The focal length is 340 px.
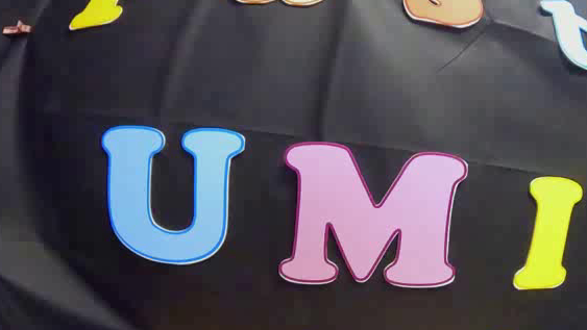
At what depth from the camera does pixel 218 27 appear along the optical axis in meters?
0.713

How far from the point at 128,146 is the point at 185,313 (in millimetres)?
439

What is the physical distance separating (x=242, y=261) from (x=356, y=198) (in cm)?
27.5

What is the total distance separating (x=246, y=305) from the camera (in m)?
0.646

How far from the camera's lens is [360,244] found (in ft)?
1.945

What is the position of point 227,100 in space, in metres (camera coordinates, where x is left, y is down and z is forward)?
(0.143, -0.150, 0.680)

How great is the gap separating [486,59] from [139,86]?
2.588 ft

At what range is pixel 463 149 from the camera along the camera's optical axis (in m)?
0.577

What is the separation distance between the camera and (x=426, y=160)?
577 mm

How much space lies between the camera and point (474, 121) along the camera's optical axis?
577 mm

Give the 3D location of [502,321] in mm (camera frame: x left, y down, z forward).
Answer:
(-409, 375, 519)

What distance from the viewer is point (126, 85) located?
29.46 inches

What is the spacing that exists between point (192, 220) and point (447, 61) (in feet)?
2.094

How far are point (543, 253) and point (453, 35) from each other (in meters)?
0.566

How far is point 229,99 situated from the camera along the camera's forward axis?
2.229 feet

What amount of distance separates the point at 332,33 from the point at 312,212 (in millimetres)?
410

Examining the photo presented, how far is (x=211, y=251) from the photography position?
2.139 ft

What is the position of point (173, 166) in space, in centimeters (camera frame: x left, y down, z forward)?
(26.2, -0.1, 69.0)
